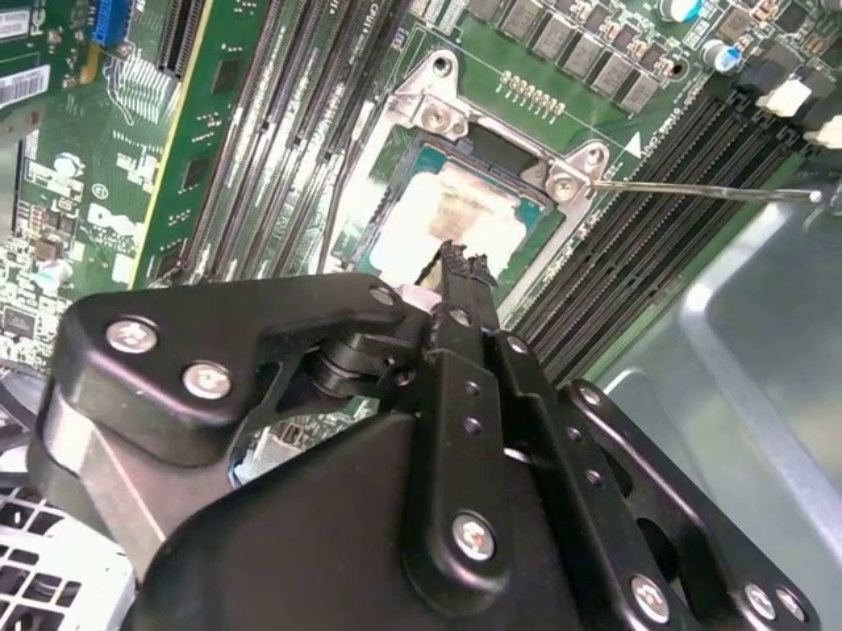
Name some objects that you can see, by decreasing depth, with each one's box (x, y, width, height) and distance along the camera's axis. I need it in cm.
1. cylindrical capacitor: [32, 259, 40, 33], 19.0 cm
2. black RAM slot: [517, 83, 295, 305], 18.2 cm
3. black RAM slot: [317, 0, 95, 272], 16.2 cm
4. black RAM slot: [239, 3, 135, 274], 15.6 cm
5. black RAM slot: [271, 0, 138, 276], 14.9 cm
6. black RAM slot: [210, 0, 118, 277], 14.7 cm
7. white plastic connector: [804, 114, 38, 36], 14.6 cm
8. cylindrical capacitor: [701, 39, 41, 35], 14.3 cm
9. white plastic connector: [756, 76, 56, 42], 14.0 cm
10. black RAM slot: [158, 0, 46, 79], 14.0 cm
11. green motherboard: [0, 0, 842, 372], 13.0 cm
12. green RAM module: [132, 0, 136, 288], 12.9 cm

